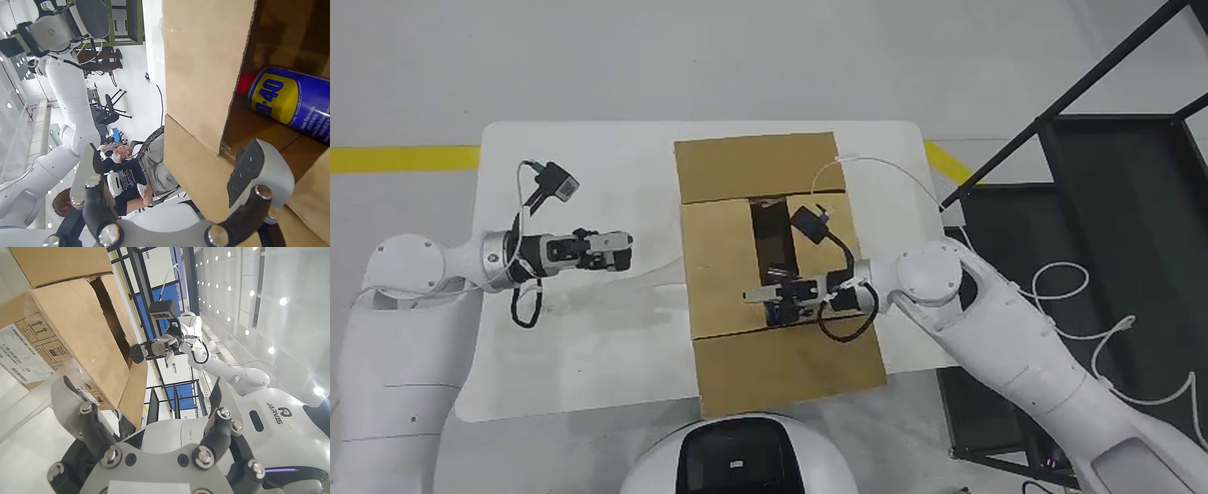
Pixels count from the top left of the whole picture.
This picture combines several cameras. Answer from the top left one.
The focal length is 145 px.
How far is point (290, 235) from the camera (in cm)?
11.2
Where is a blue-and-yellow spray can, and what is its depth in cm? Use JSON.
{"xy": [302, 103], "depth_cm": 14.5}
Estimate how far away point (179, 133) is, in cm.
21.4
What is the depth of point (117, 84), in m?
3.47
